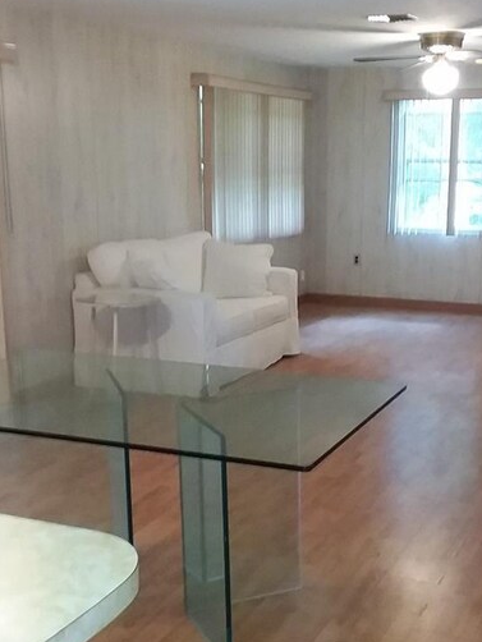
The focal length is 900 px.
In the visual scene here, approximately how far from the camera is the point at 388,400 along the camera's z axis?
2.84 metres

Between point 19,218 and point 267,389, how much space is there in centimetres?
263

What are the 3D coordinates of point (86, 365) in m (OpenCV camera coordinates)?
(-0.61, 0.18, 3.63)

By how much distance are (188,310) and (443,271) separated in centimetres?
383

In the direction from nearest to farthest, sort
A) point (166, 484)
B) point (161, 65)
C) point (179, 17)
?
1. point (166, 484)
2. point (179, 17)
3. point (161, 65)

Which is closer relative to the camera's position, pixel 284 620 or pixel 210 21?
pixel 284 620

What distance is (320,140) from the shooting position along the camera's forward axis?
29.2ft

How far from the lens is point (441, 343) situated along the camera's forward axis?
7.00 meters

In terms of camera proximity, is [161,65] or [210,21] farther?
[161,65]

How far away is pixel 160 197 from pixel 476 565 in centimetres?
407

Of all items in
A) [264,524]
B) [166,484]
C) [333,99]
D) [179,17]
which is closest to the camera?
[264,524]

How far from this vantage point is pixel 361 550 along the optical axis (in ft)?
11.1

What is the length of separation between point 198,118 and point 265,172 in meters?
1.14

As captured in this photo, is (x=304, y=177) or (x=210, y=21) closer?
(x=210, y=21)

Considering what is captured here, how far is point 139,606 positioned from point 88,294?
284 centimetres

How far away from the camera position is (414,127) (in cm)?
840

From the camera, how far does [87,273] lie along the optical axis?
18.9 ft

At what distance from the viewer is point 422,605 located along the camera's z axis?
116 inches

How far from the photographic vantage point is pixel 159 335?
5.51 metres

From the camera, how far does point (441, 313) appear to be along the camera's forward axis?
831cm

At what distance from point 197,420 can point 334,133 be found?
6.52m

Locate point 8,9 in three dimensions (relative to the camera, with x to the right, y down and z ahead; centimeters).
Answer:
(-125, -168, 505)

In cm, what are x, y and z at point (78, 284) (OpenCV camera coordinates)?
(-99, -22, 562)
